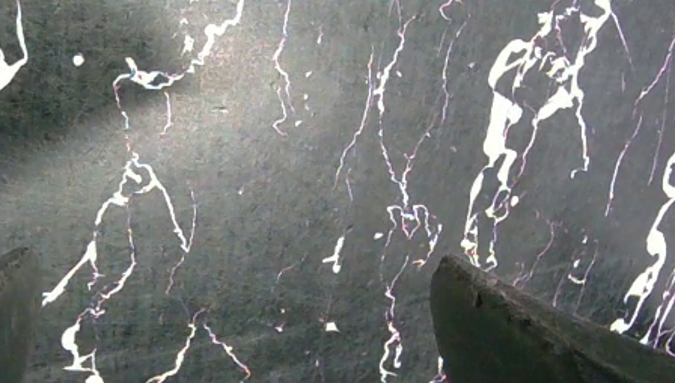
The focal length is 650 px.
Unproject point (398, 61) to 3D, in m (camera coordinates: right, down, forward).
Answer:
(0.020, -0.045, 0.228)

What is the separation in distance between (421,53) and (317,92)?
0.043 metres

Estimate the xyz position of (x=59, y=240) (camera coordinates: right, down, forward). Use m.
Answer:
(-0.083, 0.015, 0.186)

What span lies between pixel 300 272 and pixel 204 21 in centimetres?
10.4

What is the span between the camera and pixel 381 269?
271 millimetres

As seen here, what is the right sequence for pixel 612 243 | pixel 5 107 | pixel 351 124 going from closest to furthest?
pixel 5 107 → pixel 351 124 → pixel 612 243

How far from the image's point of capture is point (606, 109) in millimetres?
305

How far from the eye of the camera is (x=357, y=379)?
0.963ft

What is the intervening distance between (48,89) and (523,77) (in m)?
0.181

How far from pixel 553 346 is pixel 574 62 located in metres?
0.209

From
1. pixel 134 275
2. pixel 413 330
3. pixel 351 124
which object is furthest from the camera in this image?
pixel 413 330

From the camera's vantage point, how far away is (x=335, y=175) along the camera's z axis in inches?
9.26

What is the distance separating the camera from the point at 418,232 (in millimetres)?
272

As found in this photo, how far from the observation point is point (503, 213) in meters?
0.298

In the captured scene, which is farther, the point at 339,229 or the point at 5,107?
the point at 339,229

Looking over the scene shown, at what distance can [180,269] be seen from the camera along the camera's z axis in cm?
21.6

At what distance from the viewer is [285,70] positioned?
0.205 meters

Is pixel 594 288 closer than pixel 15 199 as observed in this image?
No

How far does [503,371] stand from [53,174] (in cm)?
13.1

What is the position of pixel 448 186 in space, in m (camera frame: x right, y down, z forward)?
(0.043, -0.002, 0.270)

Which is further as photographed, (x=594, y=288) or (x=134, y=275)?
(x=594, y=288)

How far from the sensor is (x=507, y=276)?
0.321 meters

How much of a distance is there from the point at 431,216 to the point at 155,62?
0.136 metres
